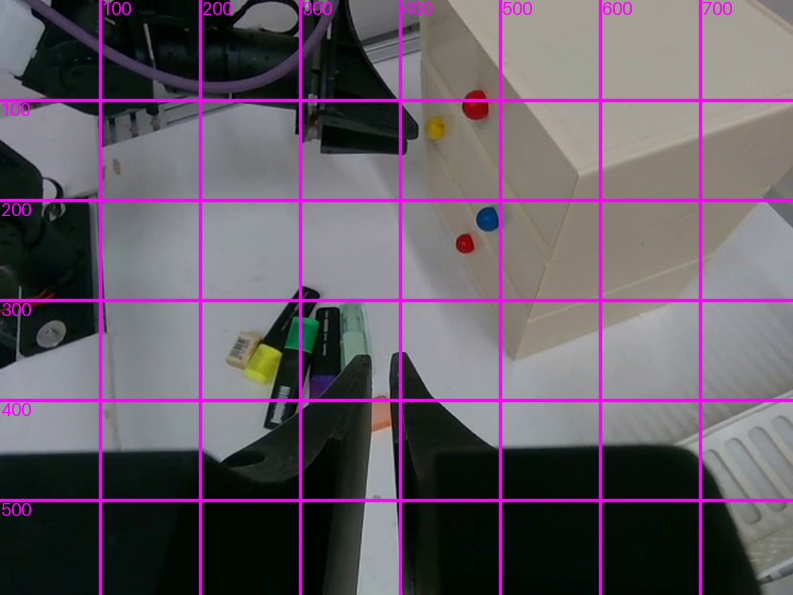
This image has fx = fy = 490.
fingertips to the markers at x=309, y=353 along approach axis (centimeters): 17.0
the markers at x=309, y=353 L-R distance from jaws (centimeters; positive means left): 7.6
